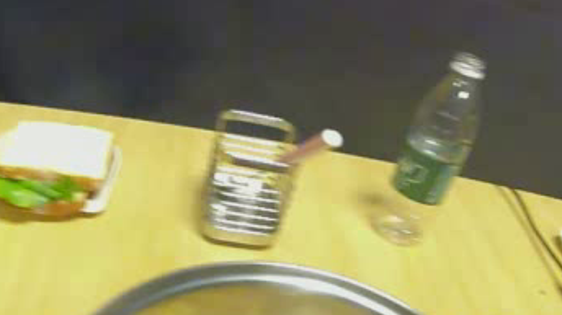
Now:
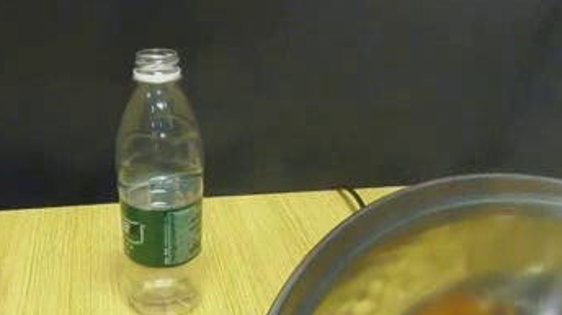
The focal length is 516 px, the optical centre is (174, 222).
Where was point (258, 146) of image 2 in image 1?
hidden
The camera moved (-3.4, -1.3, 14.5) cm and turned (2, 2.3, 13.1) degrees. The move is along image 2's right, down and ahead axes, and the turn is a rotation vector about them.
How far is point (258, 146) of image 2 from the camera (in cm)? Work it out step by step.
Match in image 1: hidden, so can't triangulate
Depth by eye ≈ 54.6 cm
